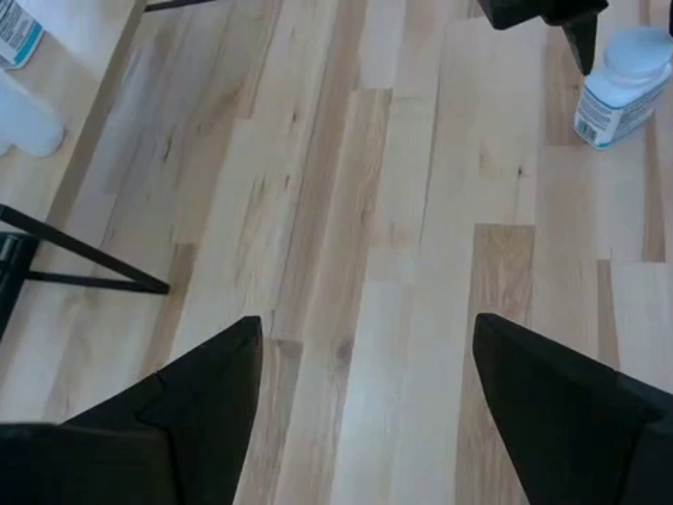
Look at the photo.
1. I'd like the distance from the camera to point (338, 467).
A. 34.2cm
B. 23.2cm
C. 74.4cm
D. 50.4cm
A
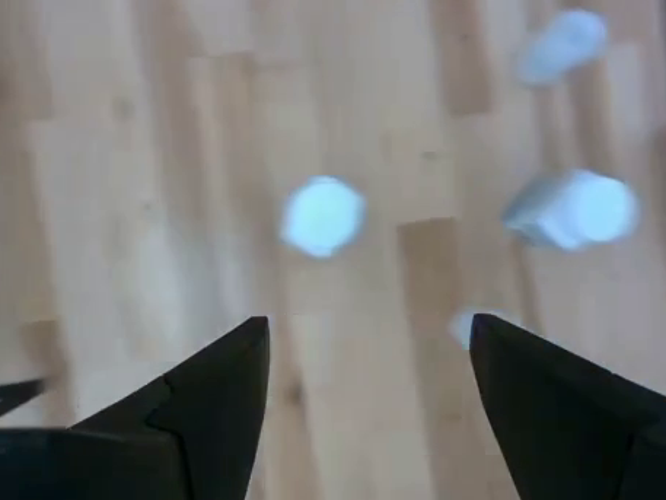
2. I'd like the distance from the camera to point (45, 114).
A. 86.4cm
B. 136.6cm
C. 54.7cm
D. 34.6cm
D
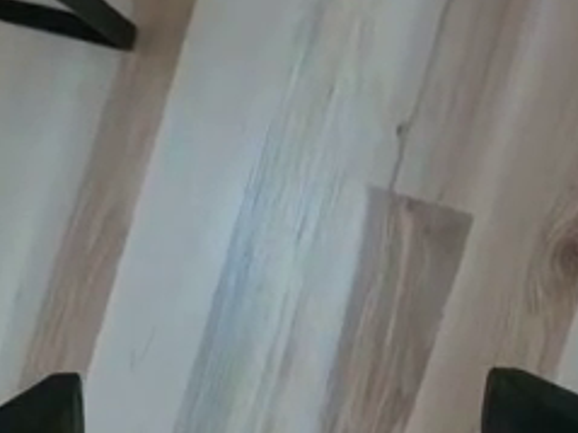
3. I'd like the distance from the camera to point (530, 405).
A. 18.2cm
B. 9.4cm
B
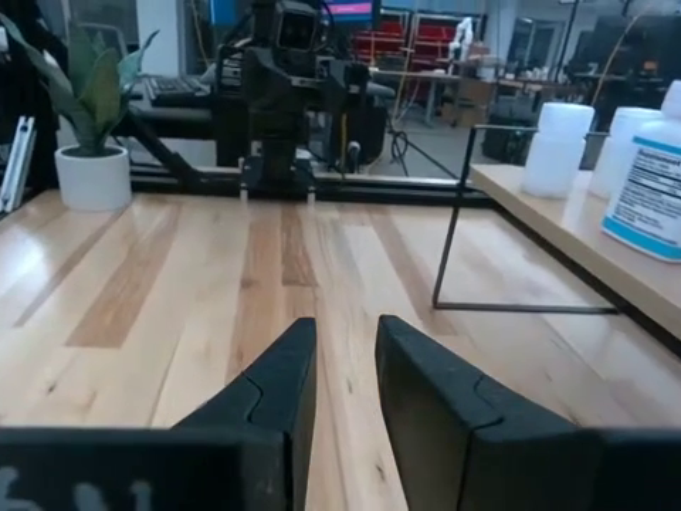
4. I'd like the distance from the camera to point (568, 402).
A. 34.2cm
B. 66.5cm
A
